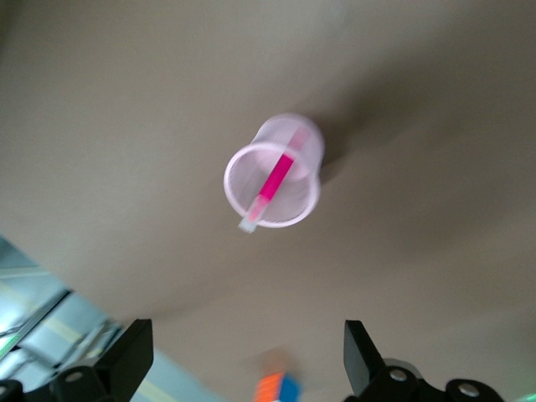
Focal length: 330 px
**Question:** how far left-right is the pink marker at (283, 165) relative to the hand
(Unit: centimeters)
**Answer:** Right 2.4 centimeters

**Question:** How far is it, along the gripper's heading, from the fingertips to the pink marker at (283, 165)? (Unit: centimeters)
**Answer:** About 18.6 centimeters

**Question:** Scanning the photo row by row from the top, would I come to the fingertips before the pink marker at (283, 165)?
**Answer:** No

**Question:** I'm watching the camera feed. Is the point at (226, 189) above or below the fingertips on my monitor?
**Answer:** Above

